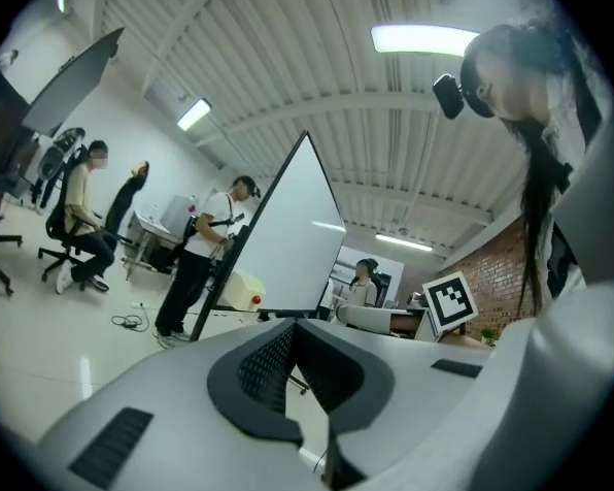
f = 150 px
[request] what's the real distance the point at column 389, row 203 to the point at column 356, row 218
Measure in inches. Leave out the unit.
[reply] 49
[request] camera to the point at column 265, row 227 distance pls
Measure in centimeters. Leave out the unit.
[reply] 64
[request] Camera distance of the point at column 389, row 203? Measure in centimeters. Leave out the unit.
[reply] 287
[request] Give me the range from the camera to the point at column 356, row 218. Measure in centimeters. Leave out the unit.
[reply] 406
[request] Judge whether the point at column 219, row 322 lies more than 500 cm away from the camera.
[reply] Nope
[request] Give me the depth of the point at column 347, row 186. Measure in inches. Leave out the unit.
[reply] 116
